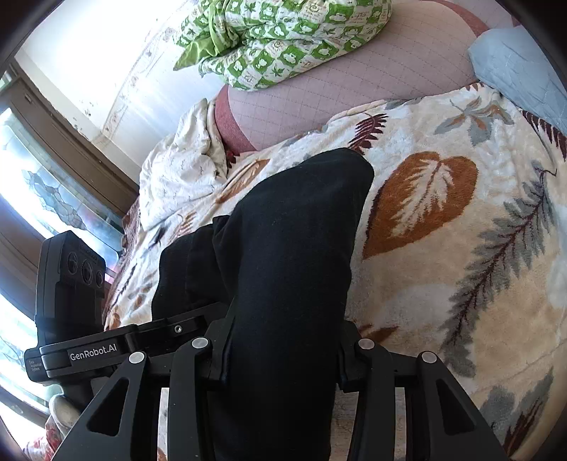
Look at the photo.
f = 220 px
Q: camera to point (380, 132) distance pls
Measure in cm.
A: 28.1 centimeters
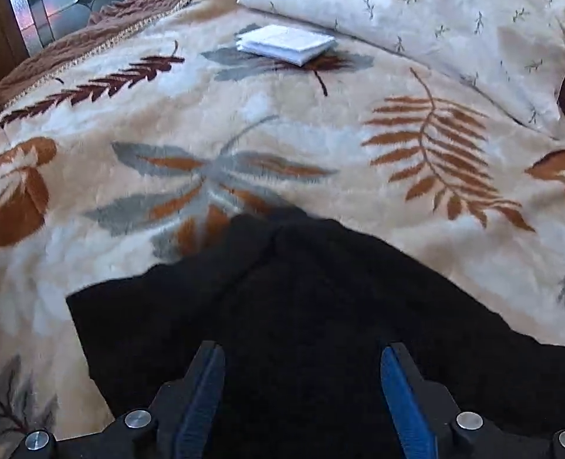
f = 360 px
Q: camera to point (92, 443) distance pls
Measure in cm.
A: 6.3 centimeters
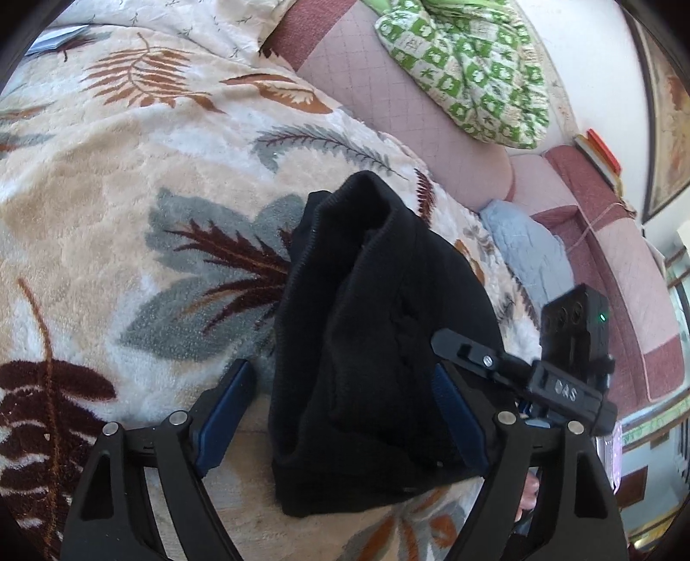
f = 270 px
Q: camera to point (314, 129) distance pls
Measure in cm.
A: 25.4 centimeters
